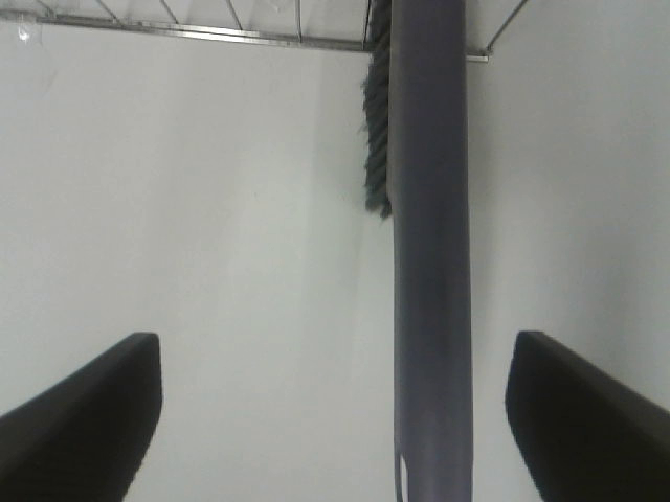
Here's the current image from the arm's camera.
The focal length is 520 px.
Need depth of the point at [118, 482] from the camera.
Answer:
97 millimeters
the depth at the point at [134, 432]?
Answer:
102 millimeters
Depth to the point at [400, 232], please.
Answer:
210 millimeters
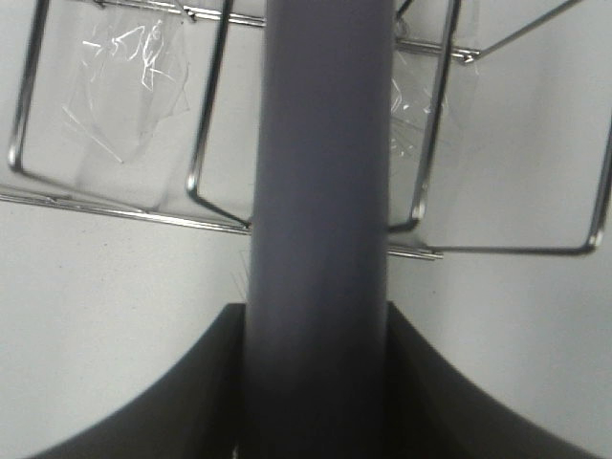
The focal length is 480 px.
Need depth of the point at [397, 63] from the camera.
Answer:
200 millimeters
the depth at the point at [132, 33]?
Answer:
198 millimeters
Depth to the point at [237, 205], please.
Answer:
198 millimeters
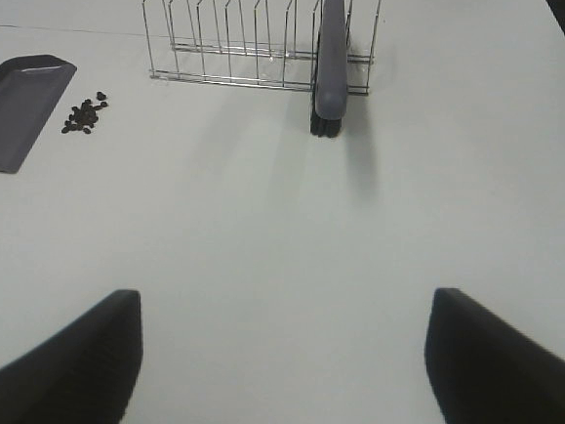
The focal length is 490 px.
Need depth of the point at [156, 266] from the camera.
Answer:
454 millimeters
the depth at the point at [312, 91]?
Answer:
643 millimeters
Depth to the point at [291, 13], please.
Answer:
801 millimeters
